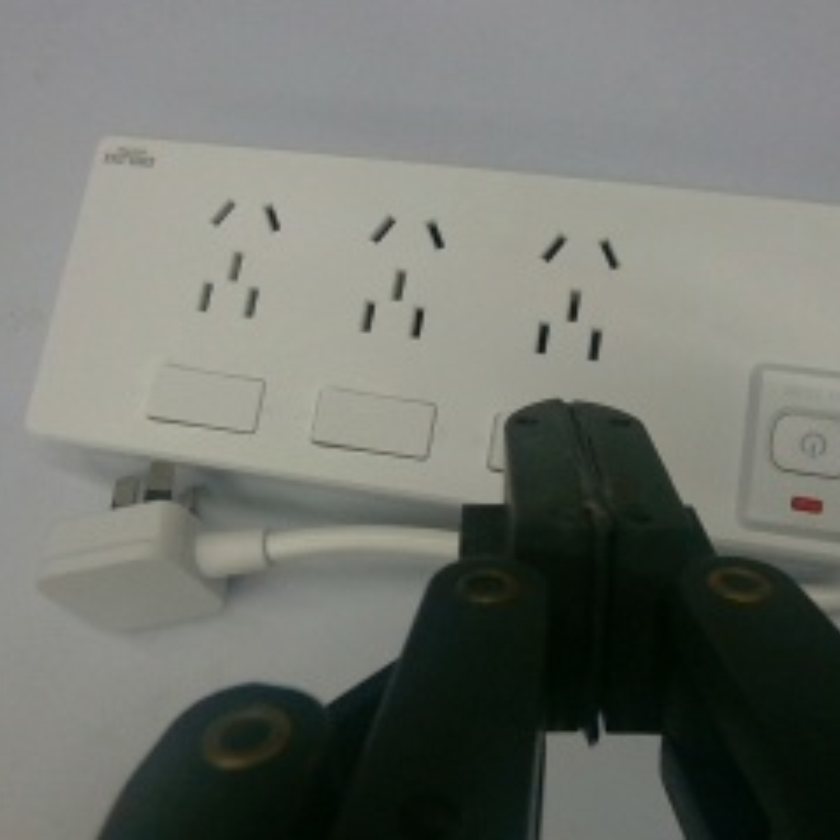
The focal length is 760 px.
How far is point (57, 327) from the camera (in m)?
0.201
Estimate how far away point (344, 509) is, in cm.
20.6
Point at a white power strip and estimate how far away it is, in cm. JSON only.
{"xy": [460, 334], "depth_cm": 18.7}
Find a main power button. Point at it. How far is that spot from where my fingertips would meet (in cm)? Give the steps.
Where the fingertips would meet: pixel (559, 463), depth: about 11.2 cm
Main power button: pixel (806, 442), depth: about 17.1 cm
Forward = object depth - fingertip depth = 17.1 - 11.2 = 5.9 cm
Right of the fingertips: about 6.1 cm
Down from the fingertips: about -0.1 cm
Straight-line distance = sqrt(forward^2 + right^2 + down^2) = sqrt(5.9^2 + 6.1^2 + (-0.1)^2) = 8.5 cm
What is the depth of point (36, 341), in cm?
22.8
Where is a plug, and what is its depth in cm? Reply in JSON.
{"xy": [117, 565], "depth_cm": 17.4}
